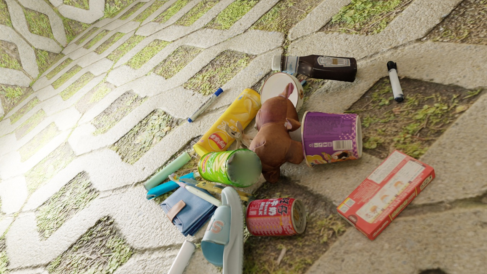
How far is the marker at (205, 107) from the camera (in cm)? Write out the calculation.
Edge pixels: (188, 122), (222, 89)
Real span parallel to the image plane ~ 14.4 cm
Span in the image = sqrt((222 - 188)**2 + (122 - 89)**2) = 47 px
Focal length ~ 350 px
Distance = focal length * real span / span in the image = 350 * 14.4 / 47 = 107.2 cm
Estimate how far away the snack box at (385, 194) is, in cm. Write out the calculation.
Edge pixels: (352, 226), (418, 160)
Real span parallel to the image plane ~ 15.3 cm
Span in the image = sqrt((418 - 352)**2 + (226 - 160)**2) = 93 px
Distance = focal length * real span / span in the image = 350 * 15.3 / 93 = 57.6 cm
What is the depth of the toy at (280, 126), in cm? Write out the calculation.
Edge pixels: (290, 83), (271, 182)
Real span parallel to the image plane ~ 21.6 cm
Span in the image = sqrt((290 - 271)**2 + (182 - 83)**2) = 101 px
Distance = focal length * real span / span in the image = 350 * 21.6 / 101 = 74.9 cm
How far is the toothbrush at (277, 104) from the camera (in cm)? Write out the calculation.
Edge pixels: (290, 82), (290, 131)
Real span parallel to the image plane ~ 12.5 cm
Span in the image = 131 - 82 = 49 px
Distance = focal length * real span / span in the image = 350 * 12.5 / 49 = 89.3 cm
